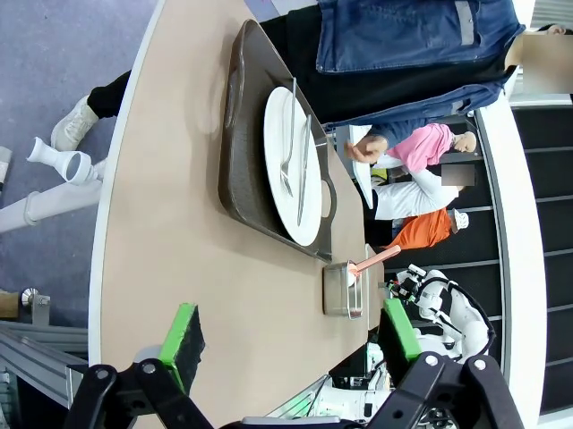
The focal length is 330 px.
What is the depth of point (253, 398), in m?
0.349
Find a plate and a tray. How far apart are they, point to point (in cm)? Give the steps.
Plate: at (279, 103), depth ≈ 45.7 cm
Tray: at (257, 71), depth ≈ 44.0 cm
Offset in the image plane ≈ 5.6 cm
Depth offset = 45.7 − 44.0 = 1.7 cm
Total distance = √(offset in the image plane² + depth offset²) = √(5.6² + 1.7²) = 5.9 cm
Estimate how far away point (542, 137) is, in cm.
335.2
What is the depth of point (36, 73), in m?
0.825
